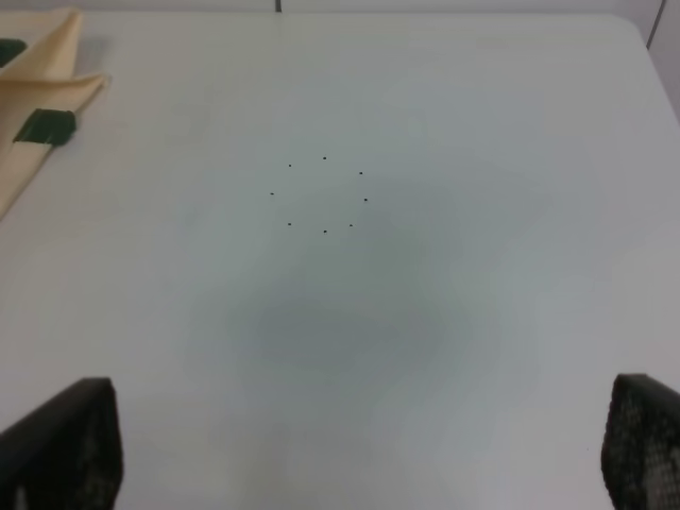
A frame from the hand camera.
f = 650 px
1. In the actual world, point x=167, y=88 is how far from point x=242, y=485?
roughly 42 centimeters
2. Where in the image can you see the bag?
x=32, y=118
